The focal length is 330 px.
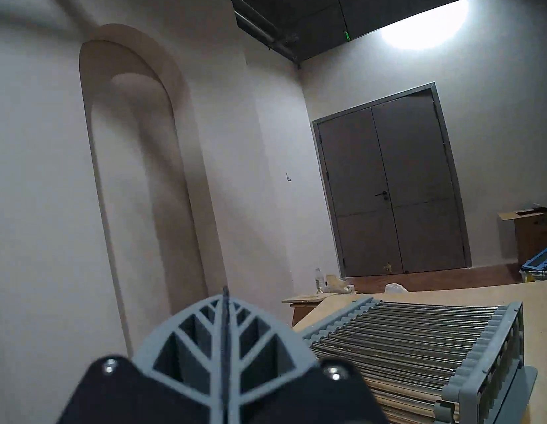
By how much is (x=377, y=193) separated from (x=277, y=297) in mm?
2233

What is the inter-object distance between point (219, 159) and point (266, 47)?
233.2 centimetres

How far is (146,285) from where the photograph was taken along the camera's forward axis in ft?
5.585

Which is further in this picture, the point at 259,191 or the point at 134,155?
the point at 259,191

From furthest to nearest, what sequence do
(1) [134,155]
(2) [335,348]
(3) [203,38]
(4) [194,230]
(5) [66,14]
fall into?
(3) [203,38]
(4) [194,230]
(1) [134,155]
(5) [66,14]
(2) [335,348]

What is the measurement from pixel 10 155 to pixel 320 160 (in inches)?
150.78

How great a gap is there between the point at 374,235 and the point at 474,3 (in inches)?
117.04

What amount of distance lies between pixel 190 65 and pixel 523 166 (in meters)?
3.512

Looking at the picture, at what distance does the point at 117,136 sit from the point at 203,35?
3.783ft

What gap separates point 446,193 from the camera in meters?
3.725

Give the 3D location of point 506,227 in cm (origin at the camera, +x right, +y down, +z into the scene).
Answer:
(255.9, 17.3, 345.9)

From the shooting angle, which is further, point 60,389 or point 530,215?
point 530,215

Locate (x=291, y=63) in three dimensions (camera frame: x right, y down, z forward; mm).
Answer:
(273, -2059, 4438)

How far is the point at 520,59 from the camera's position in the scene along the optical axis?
3223 millimetres

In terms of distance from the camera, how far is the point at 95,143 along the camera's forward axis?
1.573 meters

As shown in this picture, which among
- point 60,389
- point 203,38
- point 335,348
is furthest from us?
point 203,38

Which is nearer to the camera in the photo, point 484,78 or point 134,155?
point 134,155

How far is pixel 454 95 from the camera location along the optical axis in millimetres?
3632

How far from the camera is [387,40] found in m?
3.950

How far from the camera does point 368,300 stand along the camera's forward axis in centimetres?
51.3

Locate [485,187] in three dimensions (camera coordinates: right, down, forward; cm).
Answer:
(235.6, -27.2, 355.4)

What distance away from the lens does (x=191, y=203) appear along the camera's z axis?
2114 millimetres

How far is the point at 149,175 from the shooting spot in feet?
6.105
